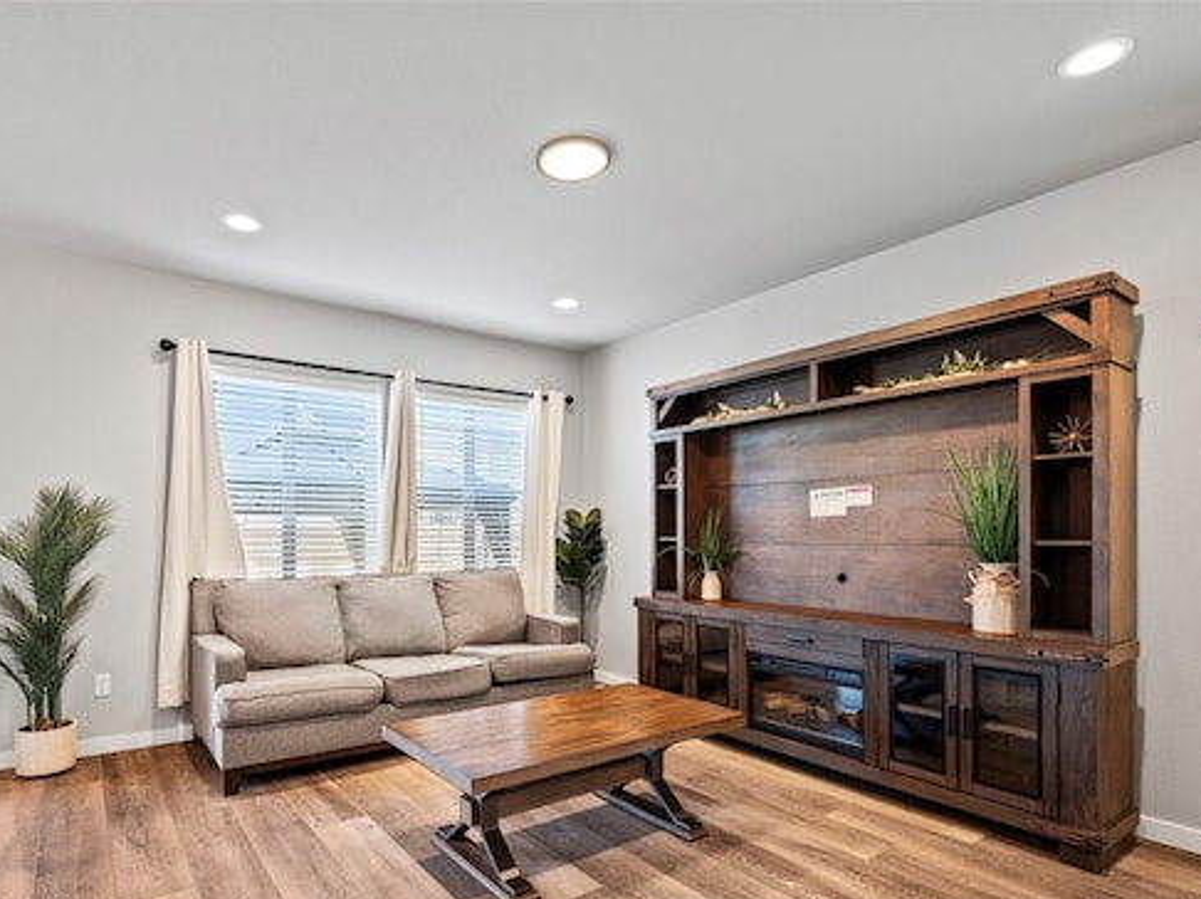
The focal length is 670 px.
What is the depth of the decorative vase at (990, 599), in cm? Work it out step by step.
Edges: (993, 563), (993, 634)
Actual size: about 29.5 cm
Size in pixels = 634 - 563 = 71 px
Distance = focal length * actual size / size in pixels = 670 * 29.5 / 71 = 278.4 cm
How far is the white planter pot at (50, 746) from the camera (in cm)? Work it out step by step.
Edges: (13, 749), (78, 749)
Actual size: about 31.8 cm
Size in pixels = 78 - 13 = 65 px
Distance = focal length * actual size / size in pixels = 670 * 31.8 / 65 = 327.8 cm
